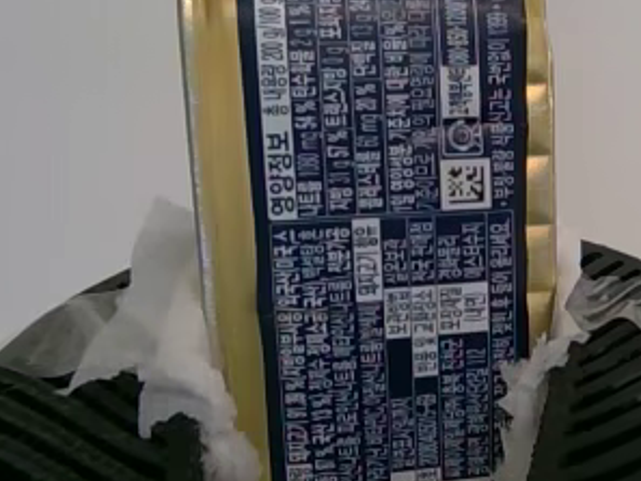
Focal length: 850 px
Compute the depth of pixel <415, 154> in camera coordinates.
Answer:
10.4 centimeters.
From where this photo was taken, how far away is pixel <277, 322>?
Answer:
10.6 centimeters.
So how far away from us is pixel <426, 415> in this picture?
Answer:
10.9 centimeters.
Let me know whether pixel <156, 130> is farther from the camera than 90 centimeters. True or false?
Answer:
False.
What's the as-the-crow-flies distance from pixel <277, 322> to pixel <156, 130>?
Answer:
39.5 centimeters.
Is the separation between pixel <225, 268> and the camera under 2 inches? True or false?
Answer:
False.
